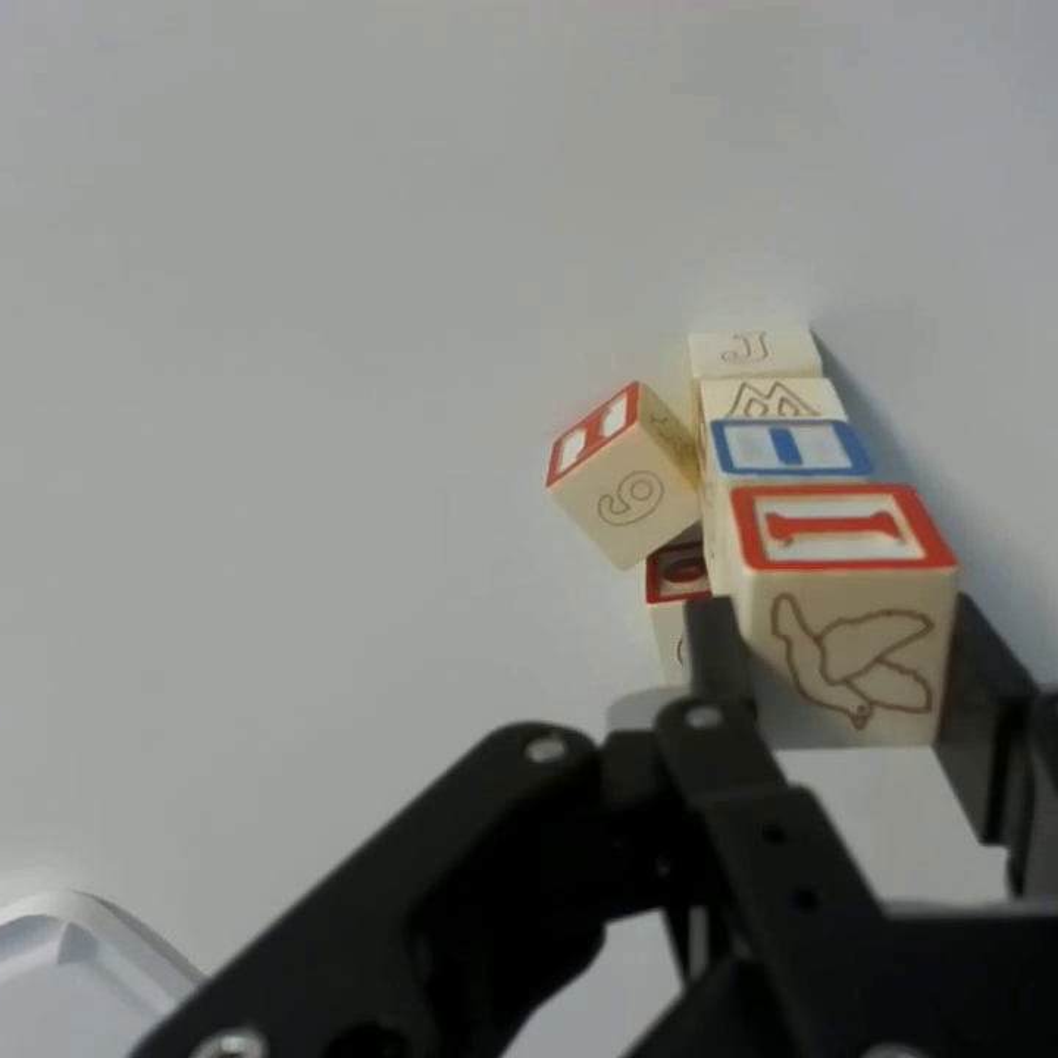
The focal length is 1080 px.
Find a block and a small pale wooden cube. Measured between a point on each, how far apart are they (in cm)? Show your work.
Block: at (625, 460), depth ≈ 25.7 cm
Small pale wooden cube: at (847, 570), depth ≈ 15.3 cm
Offset across the image ≈ 4.0 cm
Depth offset = 25.7 − 15.3 = 10.4 cm
Total distance = √(offset across the image² + depth offset²) = √(4.0² + 10.4²) = 11.1 cm
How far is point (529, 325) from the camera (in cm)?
27.0
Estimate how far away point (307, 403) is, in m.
0.281
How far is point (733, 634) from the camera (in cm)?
15.2
